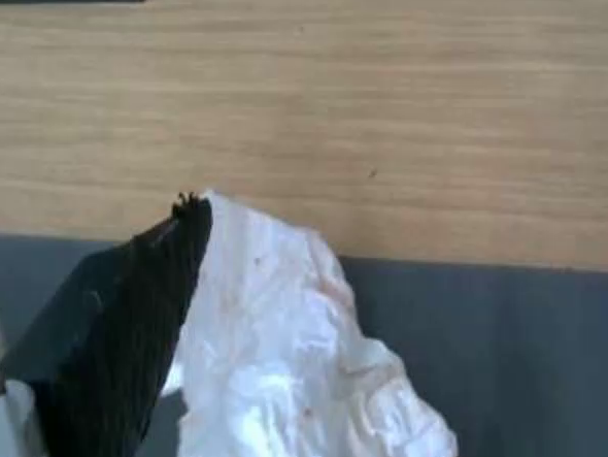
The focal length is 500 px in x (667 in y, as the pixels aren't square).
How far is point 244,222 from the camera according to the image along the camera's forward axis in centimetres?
18.8

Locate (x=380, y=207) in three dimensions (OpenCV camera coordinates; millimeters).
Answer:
(32, -6, 206)

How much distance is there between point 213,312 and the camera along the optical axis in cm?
17.9

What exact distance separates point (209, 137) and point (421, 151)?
9.4 centimetres

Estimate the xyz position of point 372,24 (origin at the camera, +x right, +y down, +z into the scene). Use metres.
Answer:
(0.036, -0.080, 0.258)

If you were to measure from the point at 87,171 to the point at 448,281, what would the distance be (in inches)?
6.11

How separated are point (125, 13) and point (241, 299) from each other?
0.513 feet

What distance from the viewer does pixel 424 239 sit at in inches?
7.75

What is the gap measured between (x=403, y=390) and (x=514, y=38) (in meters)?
0.165

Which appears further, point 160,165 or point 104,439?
point 160,165

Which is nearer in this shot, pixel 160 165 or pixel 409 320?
pixel 409 320

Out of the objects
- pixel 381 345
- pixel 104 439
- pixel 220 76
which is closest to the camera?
pixel 104 439

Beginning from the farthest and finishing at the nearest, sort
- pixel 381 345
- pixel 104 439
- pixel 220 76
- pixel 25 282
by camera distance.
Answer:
pixel 220 76
pixel 25 282
pixel 381 345
pixel 104 439

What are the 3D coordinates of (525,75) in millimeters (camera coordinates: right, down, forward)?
(109, -57, 233)

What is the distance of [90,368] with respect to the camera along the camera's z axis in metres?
0.083

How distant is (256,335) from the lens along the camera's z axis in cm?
17.1

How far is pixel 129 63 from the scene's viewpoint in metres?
0.257

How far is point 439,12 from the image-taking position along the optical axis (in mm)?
258

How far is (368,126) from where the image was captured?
0.227m

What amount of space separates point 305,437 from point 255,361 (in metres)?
0.027

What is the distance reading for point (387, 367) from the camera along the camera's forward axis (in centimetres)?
15.9

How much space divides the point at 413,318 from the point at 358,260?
28 mm

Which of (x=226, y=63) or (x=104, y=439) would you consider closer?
(x=104, y=439)
